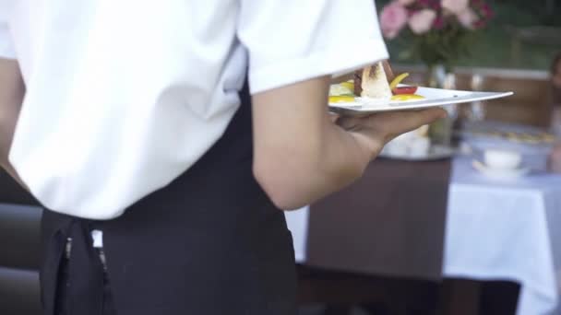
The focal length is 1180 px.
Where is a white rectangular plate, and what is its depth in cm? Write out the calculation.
Location: (420, 103)
Opposite edges: (329, 109), (512, 92)
Size in pixels = sqrt((512 - 329)^2 + (109 - 92)^2) = 184 px
Actual size: about 25.1 cm
Depth = focal length * actual size / size in pixels = 1180 * 25.1 / 184 = 161.0 cm
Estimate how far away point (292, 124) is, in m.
1.410
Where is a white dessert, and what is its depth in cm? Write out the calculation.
Location: (375, 83)
Opposite edges: (372, 65), (378, 98)
Size in pixels = sqrt((378 - 372)^2 + (98 - 65)^2) = 34 px
Actual size: about 4.9 cm
Depth = focal length * actual size / size in pixels = 1180 * 4.9 / 34 = 170.1 cm
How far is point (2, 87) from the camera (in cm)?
159.1
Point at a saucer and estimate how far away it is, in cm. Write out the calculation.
Location: (499, 171)
Opposite edges: (473, 168), (526, 174)
Size in pixels = sqrt((526 - 473)^2 + (174 - 168)^2) = 53 px
Actual size: about 14.1 cm
Depth = focal length * actual size / size in pixels = 1180 * 14.1 / 53 = 313.9 cm
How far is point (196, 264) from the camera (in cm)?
154.4
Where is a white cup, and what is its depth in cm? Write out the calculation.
Location: (502, 158)
Opposite edges: (483, 157), (521, 160)
Size in pixels = sqrt((521 - 483)^2 + (160 - 157)^2) = 38 px
Actual size: about 10.1 cm
Depth = focal length * actual size / size in pixels = 1180 * 10.1 / 38 = 313.6 cm
